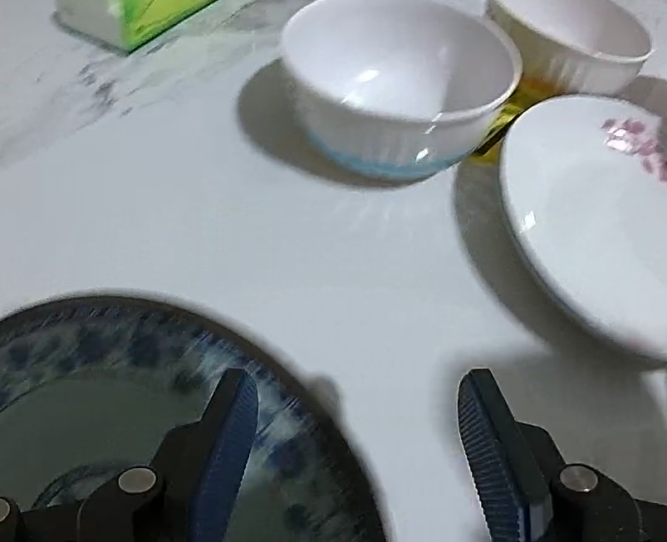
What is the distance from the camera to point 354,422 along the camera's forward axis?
191mm

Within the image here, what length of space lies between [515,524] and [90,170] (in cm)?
26.5

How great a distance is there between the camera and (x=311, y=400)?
16.9 cm

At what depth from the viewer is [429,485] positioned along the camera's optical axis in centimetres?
17.7

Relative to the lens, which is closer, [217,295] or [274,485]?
[274,485]

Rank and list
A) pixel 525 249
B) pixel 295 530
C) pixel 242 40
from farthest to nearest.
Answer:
pixel 242 40
pixel 525 249
pixel 295 530

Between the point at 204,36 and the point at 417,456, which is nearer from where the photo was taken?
the point at 417,456

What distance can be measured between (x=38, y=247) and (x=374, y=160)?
0.563 ft

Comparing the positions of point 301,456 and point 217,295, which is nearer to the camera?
point 301,456

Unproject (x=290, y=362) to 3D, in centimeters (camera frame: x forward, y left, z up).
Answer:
(20.3, 1.7, -3.7)

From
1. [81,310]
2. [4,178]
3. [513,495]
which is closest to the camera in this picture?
[513,495]

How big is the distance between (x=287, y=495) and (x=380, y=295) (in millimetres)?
97

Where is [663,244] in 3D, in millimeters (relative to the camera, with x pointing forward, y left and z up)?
(242, -183, 13)

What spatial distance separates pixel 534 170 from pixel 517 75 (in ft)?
0.182

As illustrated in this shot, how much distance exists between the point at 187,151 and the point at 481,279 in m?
0.167

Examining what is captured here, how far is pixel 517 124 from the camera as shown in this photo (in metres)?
0.242

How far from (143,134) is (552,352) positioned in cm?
24.3

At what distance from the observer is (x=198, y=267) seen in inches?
8.87

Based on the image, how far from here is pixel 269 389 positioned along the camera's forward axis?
0.173m

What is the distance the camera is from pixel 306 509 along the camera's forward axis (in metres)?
0.155

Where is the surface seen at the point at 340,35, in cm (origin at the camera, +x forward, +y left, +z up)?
(25.8, -0.3, 12.8)

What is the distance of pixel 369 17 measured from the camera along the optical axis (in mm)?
259

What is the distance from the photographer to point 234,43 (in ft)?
1.065
